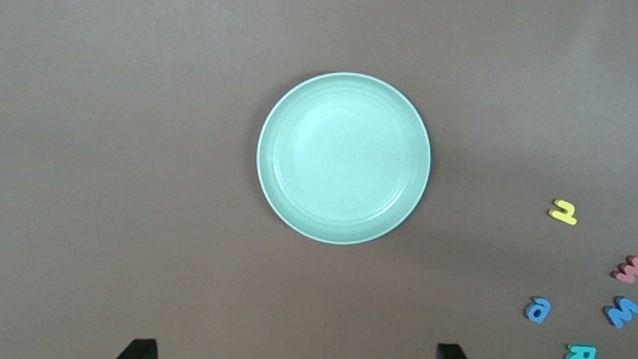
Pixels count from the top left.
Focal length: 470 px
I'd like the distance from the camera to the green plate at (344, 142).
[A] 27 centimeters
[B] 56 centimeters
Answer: [B]
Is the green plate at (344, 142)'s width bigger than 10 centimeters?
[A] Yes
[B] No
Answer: [A]
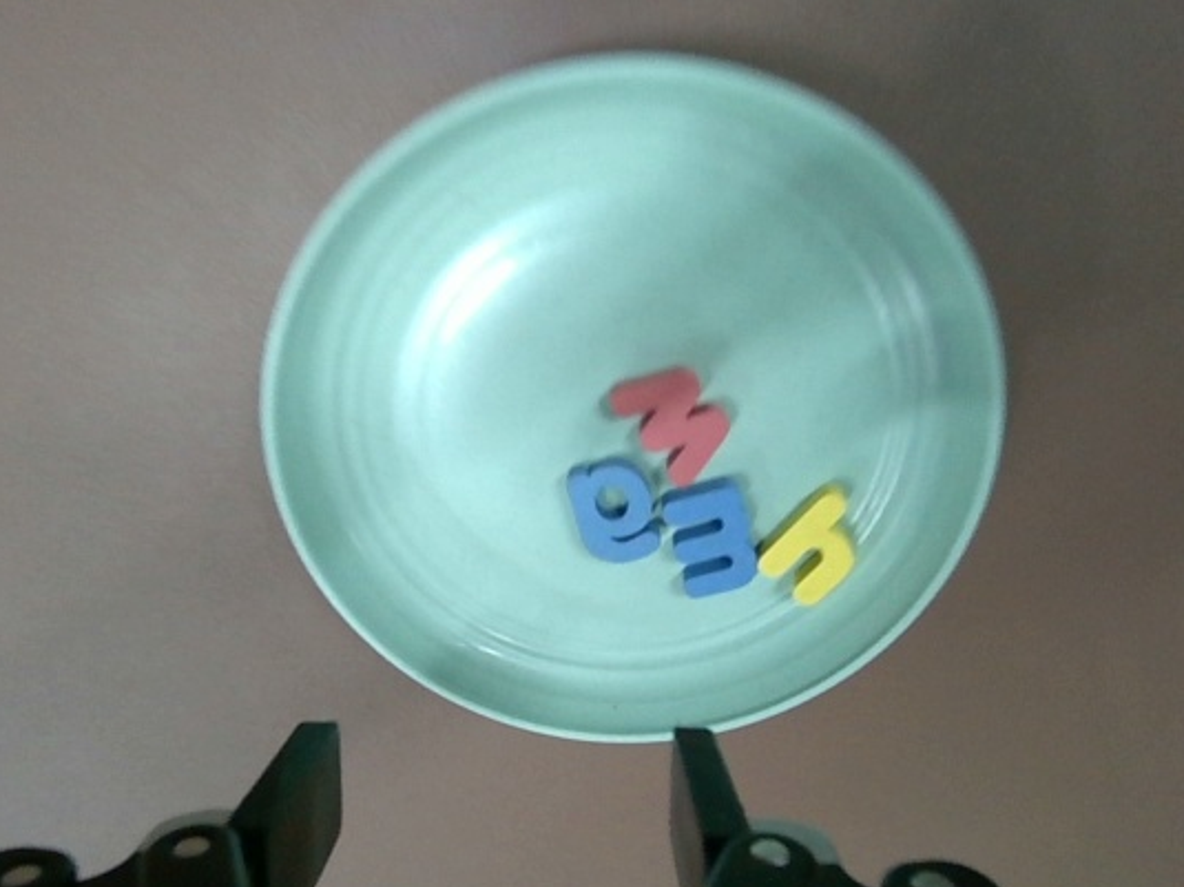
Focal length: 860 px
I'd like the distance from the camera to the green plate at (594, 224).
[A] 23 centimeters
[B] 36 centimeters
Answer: [A]
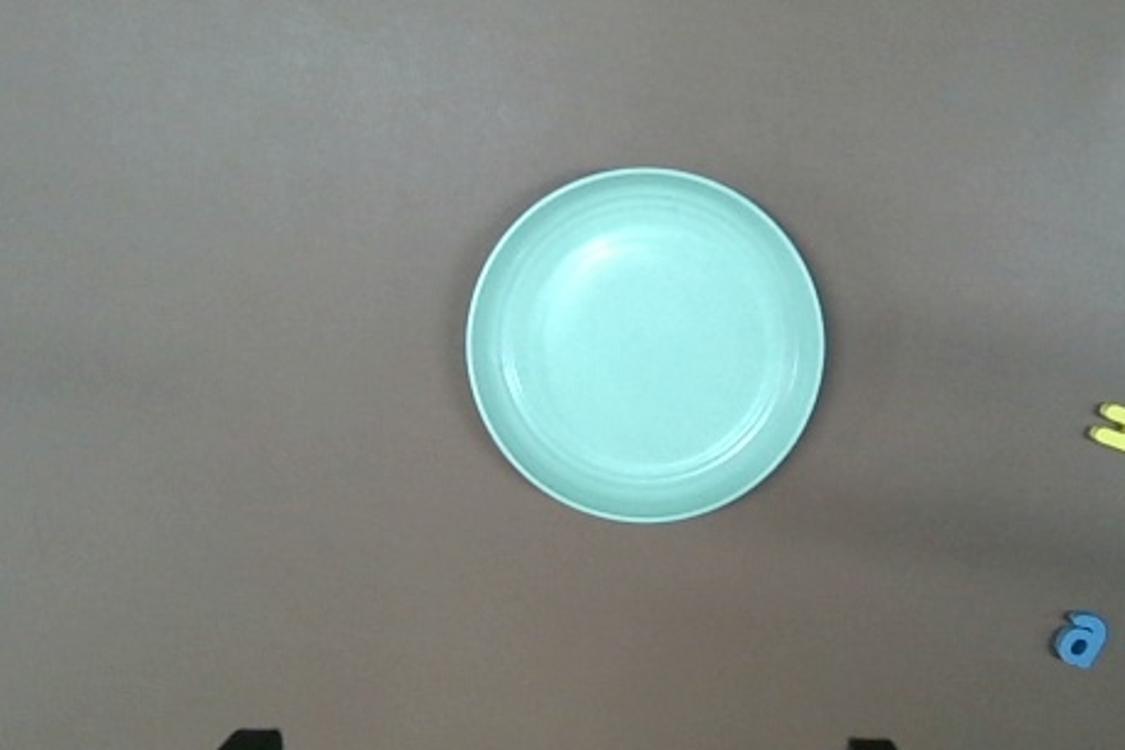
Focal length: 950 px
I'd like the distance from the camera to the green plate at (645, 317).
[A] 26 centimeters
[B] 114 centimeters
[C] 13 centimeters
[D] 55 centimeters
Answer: [D]
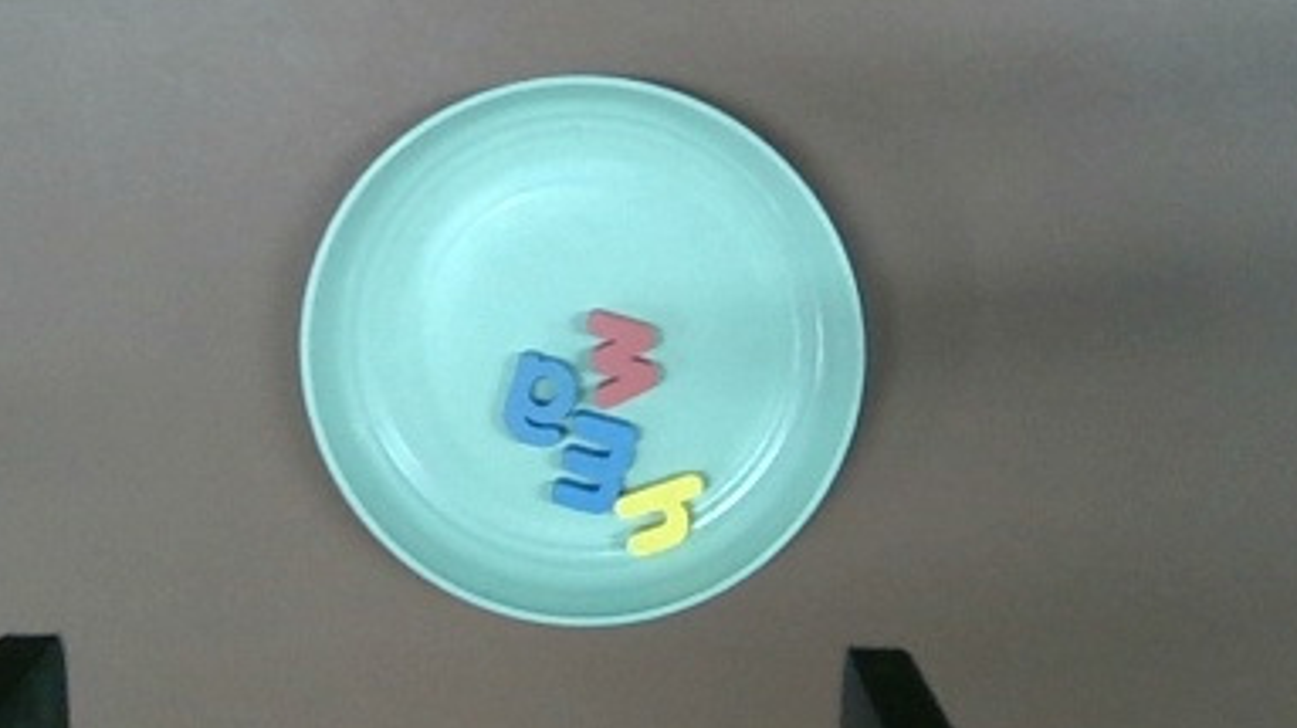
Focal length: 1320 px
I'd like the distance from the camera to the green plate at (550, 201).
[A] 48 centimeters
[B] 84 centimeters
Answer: [A]
